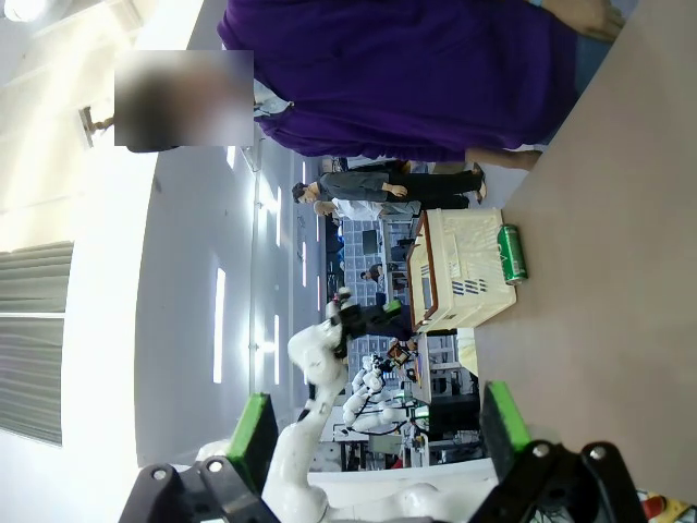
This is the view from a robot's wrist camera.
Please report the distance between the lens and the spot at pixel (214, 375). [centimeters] 274.4 cm
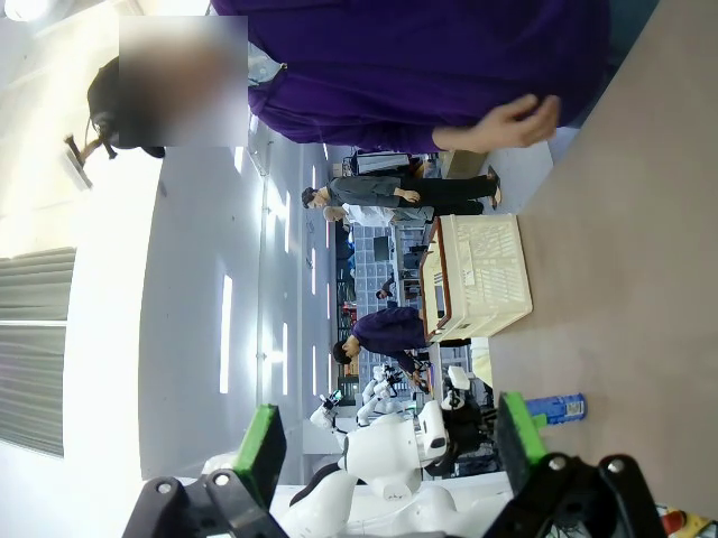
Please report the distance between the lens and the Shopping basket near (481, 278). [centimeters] 89.7 cm
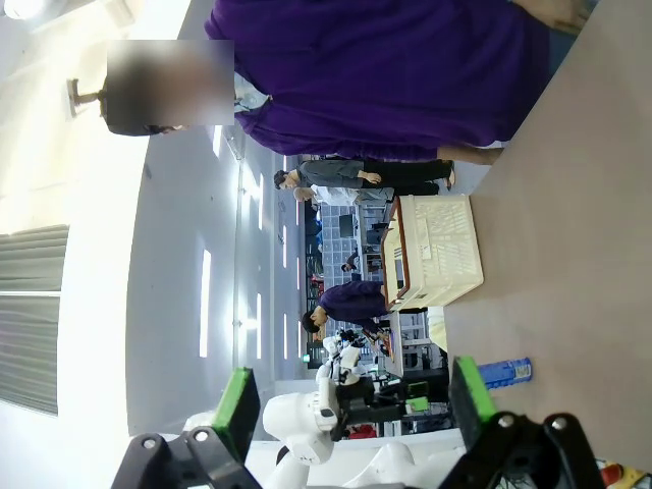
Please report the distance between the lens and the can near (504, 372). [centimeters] 62.3 cm
